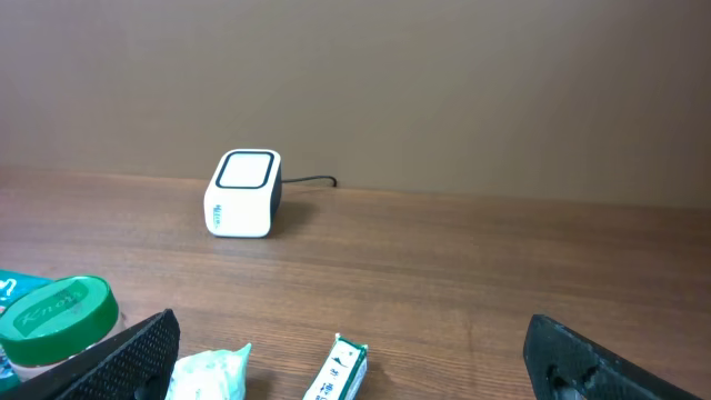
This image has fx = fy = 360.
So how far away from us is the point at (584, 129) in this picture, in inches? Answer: 22.0
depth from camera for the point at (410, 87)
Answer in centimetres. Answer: 56.7
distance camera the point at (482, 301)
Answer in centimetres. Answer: 38.5
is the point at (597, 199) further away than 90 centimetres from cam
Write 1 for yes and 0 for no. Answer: 0
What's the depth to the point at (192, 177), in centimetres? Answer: 69.0
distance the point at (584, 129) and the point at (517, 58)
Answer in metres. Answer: 0.159
